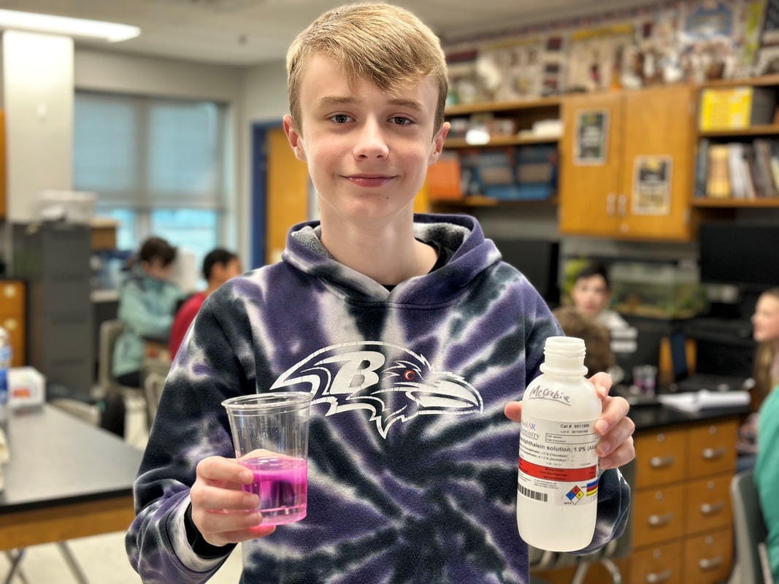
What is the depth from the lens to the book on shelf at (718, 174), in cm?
514.8
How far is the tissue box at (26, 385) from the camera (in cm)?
298.4
